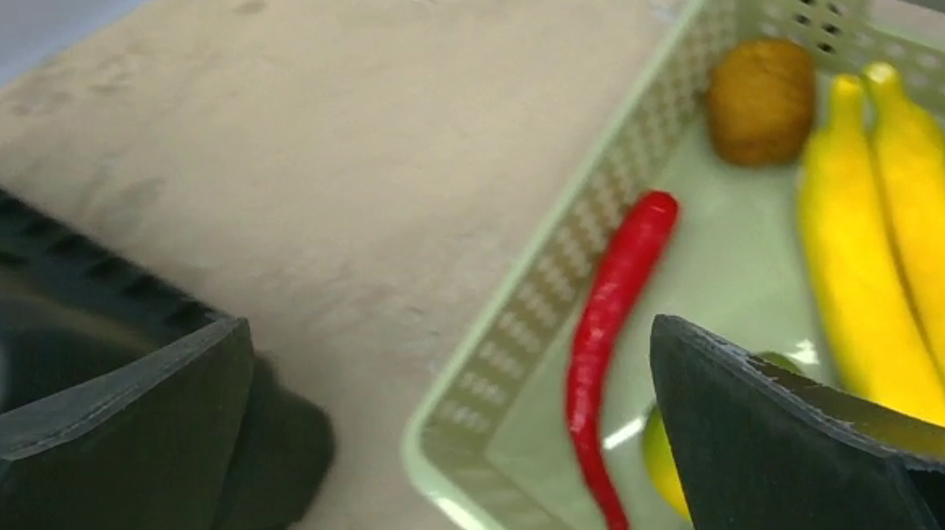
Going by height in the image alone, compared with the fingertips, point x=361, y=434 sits lower.
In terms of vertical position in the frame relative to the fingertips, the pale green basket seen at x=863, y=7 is further up.
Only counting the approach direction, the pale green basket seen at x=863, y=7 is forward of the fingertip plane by 0.200 metres.
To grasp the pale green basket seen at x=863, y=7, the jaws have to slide right.
